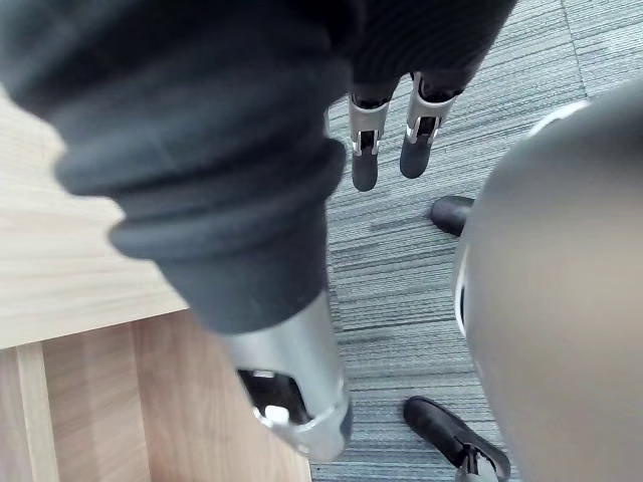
How much is the distance from pixel (42,290) to pixel (178,76)? I need it in centimeters. A rough figure will do. 28
Which is farther away in this picture, pixel (110,256) or pixel (424,355)? pixel (424,355)
Work out how far pixel (424,355) is from pixel (555,298). I need it in centimeters. A rough figure will do. 50
What's the z-distance of pixel (151,397) from the camera? I need it in centimeters. A rough figure will do. 67
Pixel (449,220) — depth? I need it in centimeters. A rough figure will do. 53
Give me the difference in range between pixel (555,298) and pixel (178,76), the first being farther. I need it in centimeters. A rough figure will do. 7
How far away does pixel (42,290) sit from the point where this was shot? I need it in centimeters. A rough figure will do. 24
